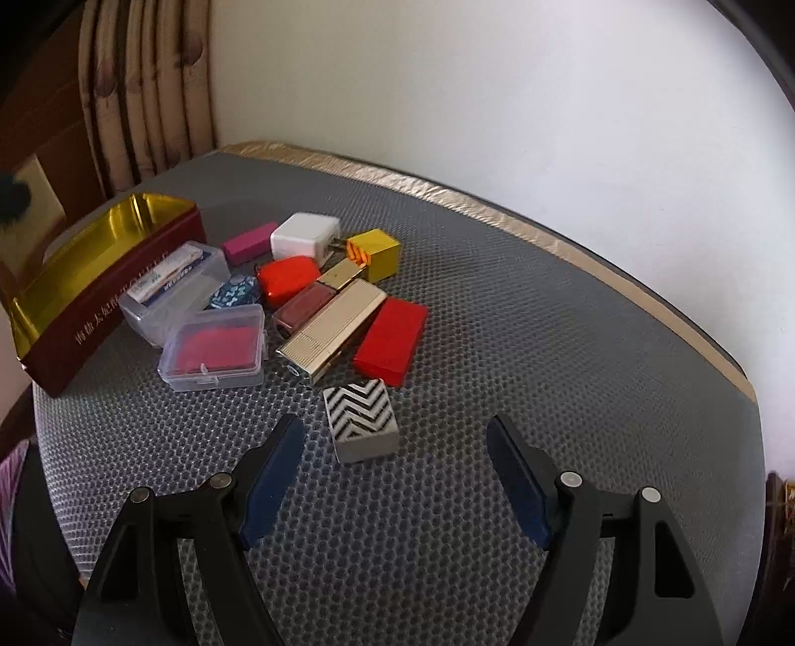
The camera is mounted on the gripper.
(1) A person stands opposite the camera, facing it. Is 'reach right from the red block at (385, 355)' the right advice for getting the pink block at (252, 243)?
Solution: yes
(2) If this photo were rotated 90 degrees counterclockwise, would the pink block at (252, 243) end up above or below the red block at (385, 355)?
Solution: below
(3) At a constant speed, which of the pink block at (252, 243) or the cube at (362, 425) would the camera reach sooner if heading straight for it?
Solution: the cube
